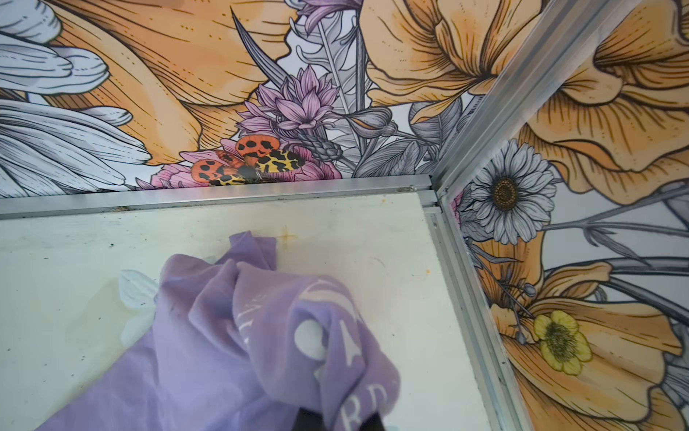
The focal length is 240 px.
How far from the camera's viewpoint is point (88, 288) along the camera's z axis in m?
0.257

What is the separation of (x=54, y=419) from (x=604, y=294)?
509 mm

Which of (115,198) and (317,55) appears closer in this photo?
(317,55)

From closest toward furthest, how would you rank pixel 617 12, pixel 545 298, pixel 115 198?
pixel 617 12 → pixel 545 298 → pixel 115 198

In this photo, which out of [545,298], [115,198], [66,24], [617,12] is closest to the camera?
[66,24]

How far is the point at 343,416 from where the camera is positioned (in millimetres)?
62

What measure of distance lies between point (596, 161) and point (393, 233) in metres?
0.208

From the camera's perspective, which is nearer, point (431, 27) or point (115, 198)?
point (431, 27)

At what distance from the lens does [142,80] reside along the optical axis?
0.221 meters

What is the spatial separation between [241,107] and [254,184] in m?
0.124

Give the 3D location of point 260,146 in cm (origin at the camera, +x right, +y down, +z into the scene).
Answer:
(-10.8, -8.1, 31.3)

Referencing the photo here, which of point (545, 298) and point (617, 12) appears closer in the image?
point (617, 12)

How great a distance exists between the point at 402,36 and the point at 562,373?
365mm

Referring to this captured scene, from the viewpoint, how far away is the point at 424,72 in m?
0.268

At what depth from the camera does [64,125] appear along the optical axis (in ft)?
0.792

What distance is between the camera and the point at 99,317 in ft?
0.807

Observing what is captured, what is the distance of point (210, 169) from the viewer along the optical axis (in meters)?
0.330

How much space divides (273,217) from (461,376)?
28.8 cm

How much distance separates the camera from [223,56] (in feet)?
0.717

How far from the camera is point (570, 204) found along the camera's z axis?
0.833 feet

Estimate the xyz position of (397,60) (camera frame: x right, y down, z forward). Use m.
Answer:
(0.052, -0.143, 0.251)

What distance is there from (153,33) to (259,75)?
3.20 inches

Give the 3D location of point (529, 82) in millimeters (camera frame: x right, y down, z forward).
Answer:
(194, -130, 270)
